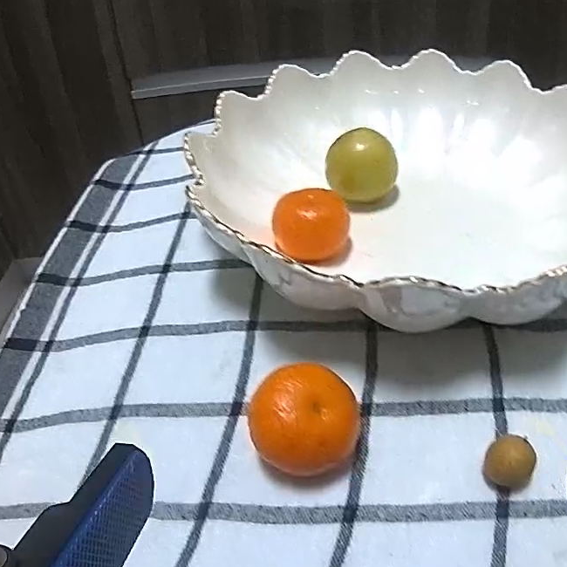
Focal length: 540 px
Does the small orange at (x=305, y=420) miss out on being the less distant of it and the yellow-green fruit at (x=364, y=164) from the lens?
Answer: no
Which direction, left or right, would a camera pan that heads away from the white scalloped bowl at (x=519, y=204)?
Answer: left
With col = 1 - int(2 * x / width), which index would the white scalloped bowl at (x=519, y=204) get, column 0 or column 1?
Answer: column 0
